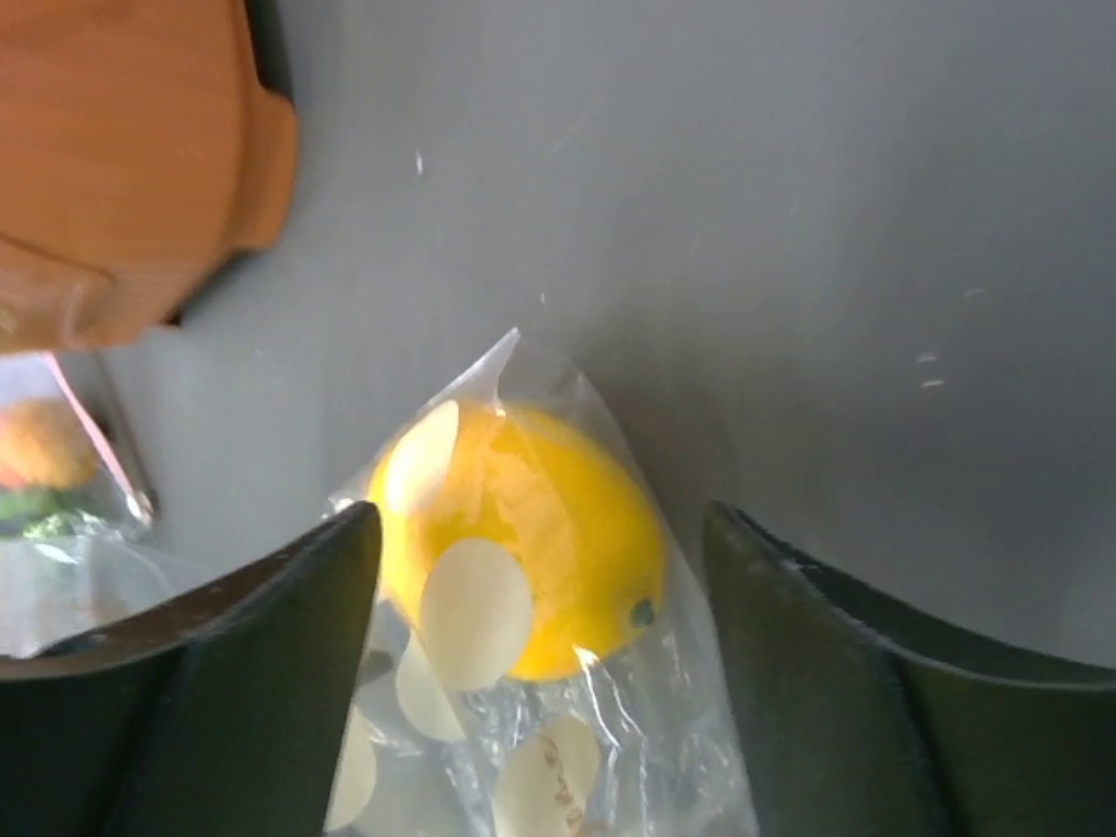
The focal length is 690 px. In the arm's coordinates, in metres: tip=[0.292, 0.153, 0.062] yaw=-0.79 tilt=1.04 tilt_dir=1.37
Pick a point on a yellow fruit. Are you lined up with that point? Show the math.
Yellow fruit: pixel (520, 480)
Going straight down, the gripper lands at: (540, 517)
Error right in the image: about 0.001 m
Error up in the image: about 0.009 m
Image right, in the arm's axes = (cos(yaw), sin(yaw)) = (cos(-0.79), sin(-0.79)) = (0.704, -0.710)
Image up, in the arm's axes = (-sin(yaw), cos(yaw)) = (0.710, 0.704)
Move = error right * image right + error up * image up = 0.001 * (0.704, -0.710) + 0.009 * (0.710, 0.704) = (0.007, 0.006) m
New position = tip + move = (0.292, 0.153) + (0.007, 0.006) = (0.299, 0.159) m
Length of the move = sqrt(0.007^2 + 0.006^2) = 0.009 m
Lined up (within 0.02 m)? 0.009 < 0.02, so yes
